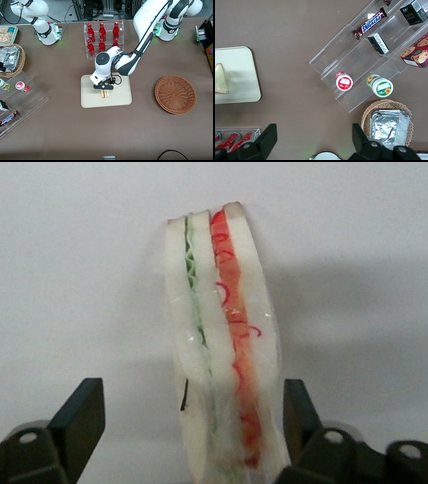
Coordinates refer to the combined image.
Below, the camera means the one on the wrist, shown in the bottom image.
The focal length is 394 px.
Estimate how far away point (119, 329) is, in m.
0.249
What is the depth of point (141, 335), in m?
0.249
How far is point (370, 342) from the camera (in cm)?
25.2
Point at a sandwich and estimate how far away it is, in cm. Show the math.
Pixel: (221, 352)
Opposite edges: (173, 361), (279, 349)
Size in pixels = √((279 − 173)² + (361 − 349)²) = 107 px
Physical size ≈ 5.1 cm
Depth = focal length × physical size / size in pixels = 394 × 5.1 / 107 = 18.8 cm
